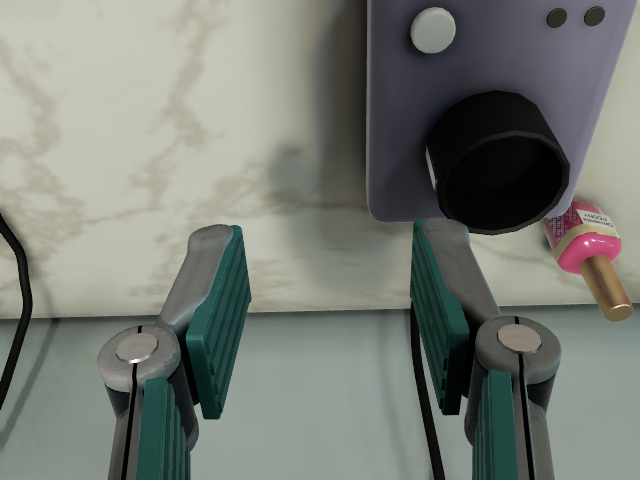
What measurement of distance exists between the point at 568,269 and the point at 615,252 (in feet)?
0.089

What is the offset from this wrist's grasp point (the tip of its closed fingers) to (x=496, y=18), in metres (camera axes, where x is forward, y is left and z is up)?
(0.085, -0.070, 0.103)

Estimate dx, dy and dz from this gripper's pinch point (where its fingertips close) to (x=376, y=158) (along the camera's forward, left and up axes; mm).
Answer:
(135, -26, 53)

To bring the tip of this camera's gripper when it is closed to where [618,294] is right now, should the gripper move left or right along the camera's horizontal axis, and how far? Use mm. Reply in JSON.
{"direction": "right", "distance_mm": 158}

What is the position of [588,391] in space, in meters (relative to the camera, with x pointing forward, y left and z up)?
(0.359, -0.178, -0.100)

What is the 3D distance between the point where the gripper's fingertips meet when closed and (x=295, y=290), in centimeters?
26.5

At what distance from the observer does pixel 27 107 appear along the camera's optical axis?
0.300 meters

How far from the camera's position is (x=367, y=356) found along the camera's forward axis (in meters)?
0.388

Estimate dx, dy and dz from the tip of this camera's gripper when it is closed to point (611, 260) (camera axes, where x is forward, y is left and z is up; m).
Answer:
(0.181, -0.168, 0.001)

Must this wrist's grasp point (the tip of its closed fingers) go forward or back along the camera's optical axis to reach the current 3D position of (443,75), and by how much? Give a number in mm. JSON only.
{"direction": "forward", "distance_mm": 102}

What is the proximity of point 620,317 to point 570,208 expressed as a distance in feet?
0.241

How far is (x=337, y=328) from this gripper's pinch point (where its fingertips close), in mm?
278

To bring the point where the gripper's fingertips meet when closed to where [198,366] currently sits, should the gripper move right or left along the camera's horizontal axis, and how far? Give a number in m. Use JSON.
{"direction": "left", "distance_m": 0.027}

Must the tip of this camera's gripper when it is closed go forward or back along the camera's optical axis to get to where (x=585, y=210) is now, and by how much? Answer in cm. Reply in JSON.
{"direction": "forward", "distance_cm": 19.6}

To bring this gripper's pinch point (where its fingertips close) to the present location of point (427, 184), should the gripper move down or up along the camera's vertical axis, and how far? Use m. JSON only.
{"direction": "up", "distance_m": 0.041}

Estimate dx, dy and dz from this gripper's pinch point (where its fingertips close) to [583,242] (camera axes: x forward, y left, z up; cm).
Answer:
(17.8, -15.0, 1.1)

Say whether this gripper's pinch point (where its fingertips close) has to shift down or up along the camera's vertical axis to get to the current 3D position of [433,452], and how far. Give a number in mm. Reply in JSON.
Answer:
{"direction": "down", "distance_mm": 106}

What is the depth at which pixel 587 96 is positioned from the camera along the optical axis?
24.4 centimetres

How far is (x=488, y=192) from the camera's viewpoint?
0.270 metres
